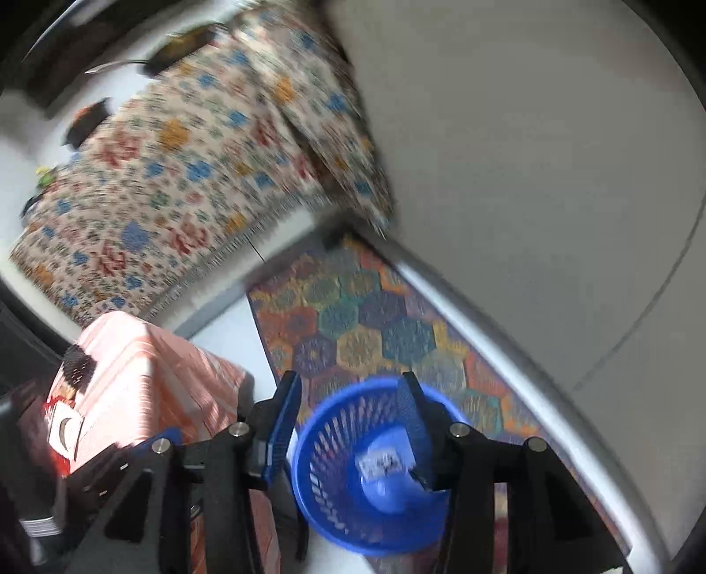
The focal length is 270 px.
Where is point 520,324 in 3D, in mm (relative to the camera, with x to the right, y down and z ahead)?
(278, 39, 377)

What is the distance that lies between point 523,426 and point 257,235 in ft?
2.642

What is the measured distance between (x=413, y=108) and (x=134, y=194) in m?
0.646

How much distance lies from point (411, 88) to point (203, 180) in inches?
21.24

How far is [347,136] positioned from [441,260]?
0.297 m

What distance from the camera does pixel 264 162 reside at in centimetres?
61.5

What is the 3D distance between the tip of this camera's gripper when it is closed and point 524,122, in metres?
0.258

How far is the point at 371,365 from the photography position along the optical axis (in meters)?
0.579

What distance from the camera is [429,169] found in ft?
1.161

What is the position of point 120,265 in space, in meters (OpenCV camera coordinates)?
(-0.627, -0.095, 0.538)

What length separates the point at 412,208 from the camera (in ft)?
1.556

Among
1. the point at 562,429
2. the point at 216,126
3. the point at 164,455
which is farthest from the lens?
the point at 216,126

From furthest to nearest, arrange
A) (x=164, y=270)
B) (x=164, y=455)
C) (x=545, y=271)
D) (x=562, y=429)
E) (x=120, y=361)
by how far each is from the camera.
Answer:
(x=164, y=270) → (x=562, y=429) → (x=545, y=271) → (x=120, y=361) → (x=164, y=455)

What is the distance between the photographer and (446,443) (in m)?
0.067

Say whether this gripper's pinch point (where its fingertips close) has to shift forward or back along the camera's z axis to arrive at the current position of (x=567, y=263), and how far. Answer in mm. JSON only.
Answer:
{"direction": "forward", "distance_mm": 91}

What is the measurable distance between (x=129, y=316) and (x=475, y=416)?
59.2 cm

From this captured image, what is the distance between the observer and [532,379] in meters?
0.424

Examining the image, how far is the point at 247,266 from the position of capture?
789 millimetres

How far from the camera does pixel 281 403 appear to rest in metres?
0.086

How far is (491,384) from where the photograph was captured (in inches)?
17.95

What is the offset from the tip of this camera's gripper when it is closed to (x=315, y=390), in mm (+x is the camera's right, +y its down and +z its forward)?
(-80, 166, 457)

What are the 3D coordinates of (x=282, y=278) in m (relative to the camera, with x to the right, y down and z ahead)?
(-0.221, -0.072, 0.863)

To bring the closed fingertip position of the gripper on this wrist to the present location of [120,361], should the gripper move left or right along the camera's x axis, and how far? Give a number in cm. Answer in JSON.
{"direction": "left", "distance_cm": 26.3}

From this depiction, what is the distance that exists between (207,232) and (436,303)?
24.46 inches

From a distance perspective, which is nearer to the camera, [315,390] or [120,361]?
[120,361]

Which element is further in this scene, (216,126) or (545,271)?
(216,126)

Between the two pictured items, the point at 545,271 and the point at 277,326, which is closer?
the point at 545,271
